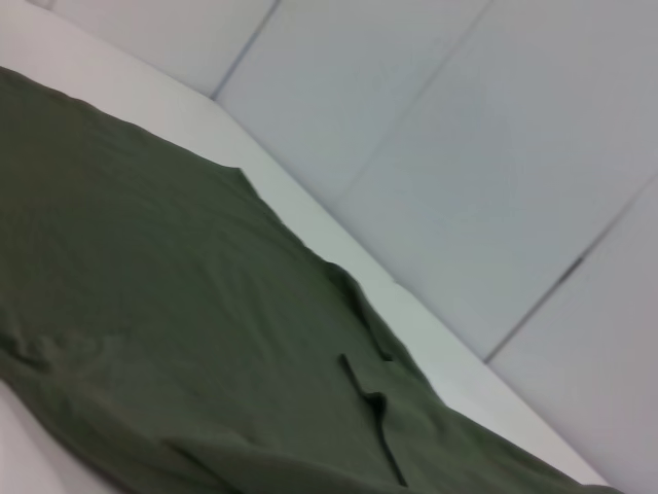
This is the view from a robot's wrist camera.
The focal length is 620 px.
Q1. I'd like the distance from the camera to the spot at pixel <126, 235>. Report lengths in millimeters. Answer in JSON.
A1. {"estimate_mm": 477}

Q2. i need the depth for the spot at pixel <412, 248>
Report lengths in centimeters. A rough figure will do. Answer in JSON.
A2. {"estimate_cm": 103}

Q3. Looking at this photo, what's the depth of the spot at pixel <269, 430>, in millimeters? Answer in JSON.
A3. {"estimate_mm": 380}

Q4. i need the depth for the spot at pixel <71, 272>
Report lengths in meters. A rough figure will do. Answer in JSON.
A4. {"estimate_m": 0.38}

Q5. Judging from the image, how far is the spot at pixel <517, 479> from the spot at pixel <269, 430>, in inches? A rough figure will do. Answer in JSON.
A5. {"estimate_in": 11}

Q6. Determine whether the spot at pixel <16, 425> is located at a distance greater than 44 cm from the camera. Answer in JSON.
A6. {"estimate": false}

